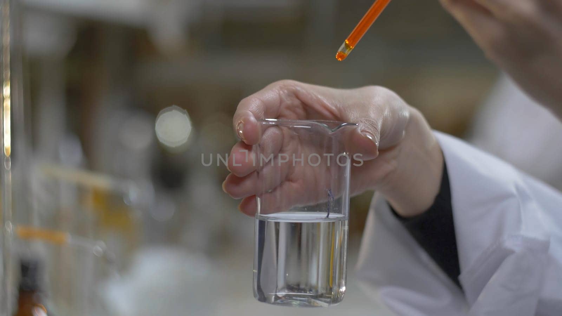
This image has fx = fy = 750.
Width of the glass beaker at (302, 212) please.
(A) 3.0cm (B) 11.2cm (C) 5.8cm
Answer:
(C)
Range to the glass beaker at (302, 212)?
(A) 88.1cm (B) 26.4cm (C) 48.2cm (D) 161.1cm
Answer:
(C)
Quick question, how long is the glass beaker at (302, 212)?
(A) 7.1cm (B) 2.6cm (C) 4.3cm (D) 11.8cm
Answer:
(D)
